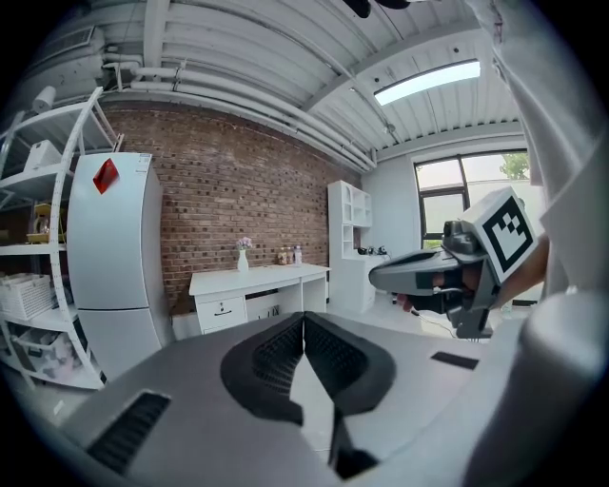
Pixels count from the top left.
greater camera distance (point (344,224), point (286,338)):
Point (344,224).
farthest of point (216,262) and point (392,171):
Point (392,171).
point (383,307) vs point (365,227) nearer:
Point (383,307).
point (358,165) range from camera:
2.72 m.
